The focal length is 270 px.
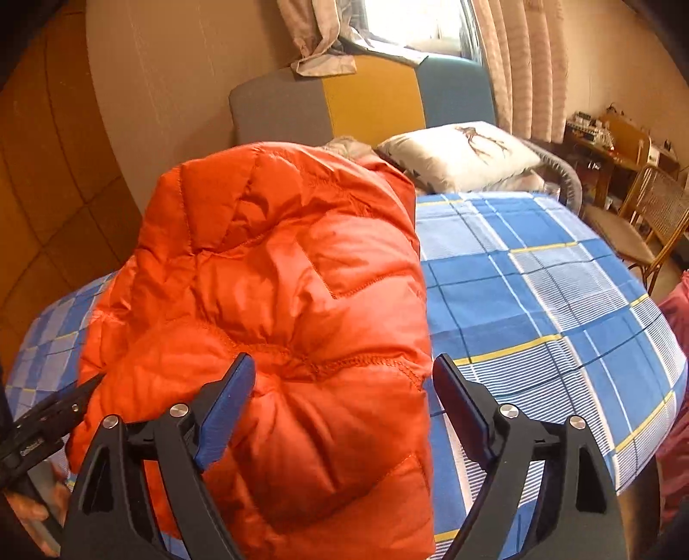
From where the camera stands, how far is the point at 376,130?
89.4 cm

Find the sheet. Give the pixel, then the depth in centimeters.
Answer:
[538, 293], 27.9 centimeters

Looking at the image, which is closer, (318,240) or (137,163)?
(318,240)

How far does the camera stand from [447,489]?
15.5cm

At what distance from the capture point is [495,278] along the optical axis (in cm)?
31.0

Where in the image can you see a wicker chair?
[646, 215]

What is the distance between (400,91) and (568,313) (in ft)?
3.22

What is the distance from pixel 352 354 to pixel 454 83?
120.7 centimetres

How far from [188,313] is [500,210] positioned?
0.50 metres

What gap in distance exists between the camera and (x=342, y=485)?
0.269ft

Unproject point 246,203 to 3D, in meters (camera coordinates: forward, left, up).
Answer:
(0.136, 0.054, 0.047)

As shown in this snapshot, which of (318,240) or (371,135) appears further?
(371,135)

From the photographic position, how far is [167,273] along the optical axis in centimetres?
13.0

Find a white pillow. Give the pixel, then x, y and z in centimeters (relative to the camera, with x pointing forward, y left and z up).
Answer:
(460,155), at (64.4, -33.3, 37.9)

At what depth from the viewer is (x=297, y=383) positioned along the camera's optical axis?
112mm

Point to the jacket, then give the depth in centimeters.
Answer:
[275,302], 12.3 centimeters

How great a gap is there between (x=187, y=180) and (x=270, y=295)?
0.282 feet

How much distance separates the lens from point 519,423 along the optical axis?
0.06 m

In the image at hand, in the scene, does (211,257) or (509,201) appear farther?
(509,201)

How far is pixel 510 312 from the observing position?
268 mm

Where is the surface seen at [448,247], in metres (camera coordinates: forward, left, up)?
(0.365, -0.150, 0.058)
